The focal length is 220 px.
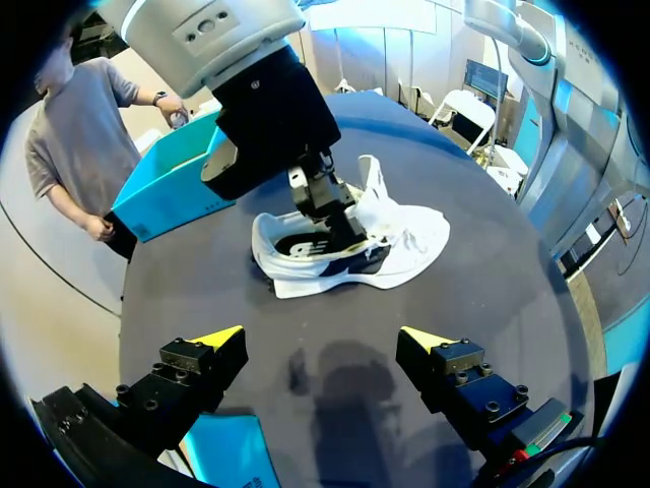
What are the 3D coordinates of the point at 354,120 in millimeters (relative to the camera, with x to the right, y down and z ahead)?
(106, -431, 625)

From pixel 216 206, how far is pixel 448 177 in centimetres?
53.5

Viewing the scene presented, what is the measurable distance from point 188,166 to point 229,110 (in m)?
0.31

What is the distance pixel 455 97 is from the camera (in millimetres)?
954

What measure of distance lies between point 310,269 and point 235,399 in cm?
21.5

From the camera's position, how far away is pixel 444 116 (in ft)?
4.99

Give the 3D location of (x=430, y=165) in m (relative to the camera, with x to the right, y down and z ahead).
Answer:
(0.263, -0.205, 0.454)

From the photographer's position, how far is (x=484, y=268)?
29.1 cm

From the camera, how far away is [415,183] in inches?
16.45

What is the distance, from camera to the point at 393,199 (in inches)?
15.61

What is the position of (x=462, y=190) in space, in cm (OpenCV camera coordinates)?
(31.3, -13.0, 39.7)

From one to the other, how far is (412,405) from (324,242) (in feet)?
0.84

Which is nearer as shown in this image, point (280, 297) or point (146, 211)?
point (280, 297)

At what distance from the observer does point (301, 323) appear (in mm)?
285

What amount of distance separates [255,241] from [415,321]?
237mm

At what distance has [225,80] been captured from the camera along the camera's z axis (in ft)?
0.27

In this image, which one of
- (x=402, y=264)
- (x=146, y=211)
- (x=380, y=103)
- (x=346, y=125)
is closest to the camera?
(x=402, y=264)

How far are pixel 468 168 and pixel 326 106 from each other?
1.686ft

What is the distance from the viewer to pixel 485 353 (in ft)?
0.71

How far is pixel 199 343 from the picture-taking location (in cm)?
7.3

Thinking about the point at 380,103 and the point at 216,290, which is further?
the point at 380,103

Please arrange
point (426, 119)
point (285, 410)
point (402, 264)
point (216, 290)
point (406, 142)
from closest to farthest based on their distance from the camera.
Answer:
1. point (285, 410)
2. point (402, 264)
3. point (216, 290)
4. point (406, 142)
5. point (426, 119)

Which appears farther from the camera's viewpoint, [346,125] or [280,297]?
[346,125]
